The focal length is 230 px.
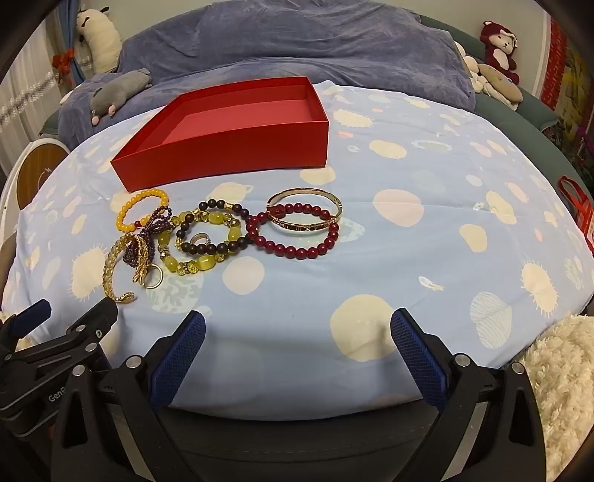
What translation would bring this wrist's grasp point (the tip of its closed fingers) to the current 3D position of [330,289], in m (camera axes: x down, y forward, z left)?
(-0.011, 0.017, -0.020)

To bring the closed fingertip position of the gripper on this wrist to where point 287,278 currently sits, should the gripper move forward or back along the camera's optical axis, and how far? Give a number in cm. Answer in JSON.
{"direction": "forward", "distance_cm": 2.3}

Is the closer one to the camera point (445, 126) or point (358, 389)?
point (358, 389)

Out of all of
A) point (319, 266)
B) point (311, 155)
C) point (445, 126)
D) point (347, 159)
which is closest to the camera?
point (319, 266)

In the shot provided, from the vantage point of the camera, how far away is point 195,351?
99mm

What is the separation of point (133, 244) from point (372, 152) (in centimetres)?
26.6

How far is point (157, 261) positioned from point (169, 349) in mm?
113

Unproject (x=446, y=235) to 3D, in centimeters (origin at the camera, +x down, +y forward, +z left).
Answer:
(-1.2, 16.8, -12.7)

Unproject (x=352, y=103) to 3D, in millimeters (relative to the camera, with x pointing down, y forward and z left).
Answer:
(-259, 341, -96)

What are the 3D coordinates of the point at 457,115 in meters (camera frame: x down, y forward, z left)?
(-0.310, 0.369, -0.369)

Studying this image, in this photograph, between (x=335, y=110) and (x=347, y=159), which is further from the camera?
(x=335, y=110)

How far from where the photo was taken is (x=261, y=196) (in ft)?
0.654

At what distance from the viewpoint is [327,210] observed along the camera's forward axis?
182 millimetres

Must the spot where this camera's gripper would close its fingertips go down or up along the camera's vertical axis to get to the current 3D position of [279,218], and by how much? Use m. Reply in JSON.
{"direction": "up", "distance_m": 0.061}

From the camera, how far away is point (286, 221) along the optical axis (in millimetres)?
182

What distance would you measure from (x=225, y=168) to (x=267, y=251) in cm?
10.9

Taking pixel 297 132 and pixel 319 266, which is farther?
pixel 297 132

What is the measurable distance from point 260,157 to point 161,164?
10.6 cm

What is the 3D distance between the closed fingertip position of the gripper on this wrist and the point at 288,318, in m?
0.011

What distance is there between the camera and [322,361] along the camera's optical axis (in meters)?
0.119

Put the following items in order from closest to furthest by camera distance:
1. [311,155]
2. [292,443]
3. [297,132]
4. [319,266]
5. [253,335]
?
[292,443] < [253,335] < [319,266] < [297,132] < [311,155]

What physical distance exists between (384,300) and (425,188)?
0.136 metres

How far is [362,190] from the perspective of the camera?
0.202m

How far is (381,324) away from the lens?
5.12 inches

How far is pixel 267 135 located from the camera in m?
0.188

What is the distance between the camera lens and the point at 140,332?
127 mm

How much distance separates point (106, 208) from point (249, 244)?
0.209m
